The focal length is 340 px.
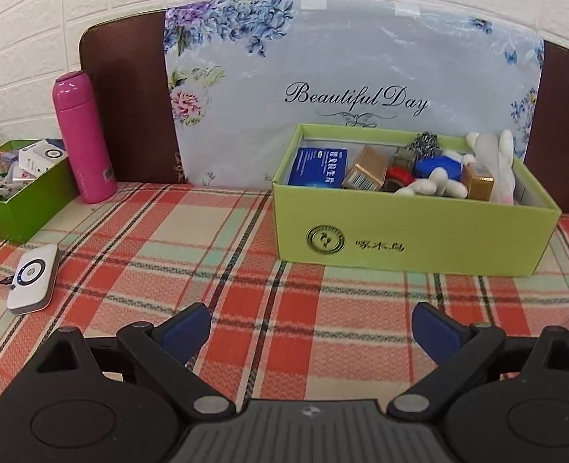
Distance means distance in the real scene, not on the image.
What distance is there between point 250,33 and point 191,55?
81 mm

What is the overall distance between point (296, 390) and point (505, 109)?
1.305 ft

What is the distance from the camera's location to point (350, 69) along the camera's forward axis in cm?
35.9

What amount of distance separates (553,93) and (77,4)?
0.70 meters

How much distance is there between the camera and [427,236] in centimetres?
28.9

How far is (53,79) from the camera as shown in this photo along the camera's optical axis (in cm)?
44.4

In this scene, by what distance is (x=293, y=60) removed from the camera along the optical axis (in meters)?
0.36

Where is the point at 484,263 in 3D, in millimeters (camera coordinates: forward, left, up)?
(295, -198, -34)

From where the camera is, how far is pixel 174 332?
0.11 m

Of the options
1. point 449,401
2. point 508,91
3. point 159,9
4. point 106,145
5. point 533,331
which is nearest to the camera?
point 449,401

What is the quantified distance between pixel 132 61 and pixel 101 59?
61 mm

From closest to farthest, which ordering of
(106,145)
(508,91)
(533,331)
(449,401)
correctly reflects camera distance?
(449,401) < (533,331) < (508,91) < (106,145)

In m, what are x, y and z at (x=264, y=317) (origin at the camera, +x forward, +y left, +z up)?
(0.287, 0.018, -0.074)

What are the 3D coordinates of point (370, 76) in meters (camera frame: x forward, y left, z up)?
(0.359, -0.098, 0.182)

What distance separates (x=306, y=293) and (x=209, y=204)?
0.19 metres

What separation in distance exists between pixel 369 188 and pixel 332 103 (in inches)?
6.00

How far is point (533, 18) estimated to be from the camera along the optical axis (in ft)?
0.92

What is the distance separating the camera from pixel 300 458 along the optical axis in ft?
0.15

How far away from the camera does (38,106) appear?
0.48 meters

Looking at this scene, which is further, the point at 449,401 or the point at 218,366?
the point at 218,366

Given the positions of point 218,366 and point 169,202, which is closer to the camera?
point 218,366

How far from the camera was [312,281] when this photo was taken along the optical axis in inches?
12.50

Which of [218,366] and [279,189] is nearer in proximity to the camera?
[218,366]
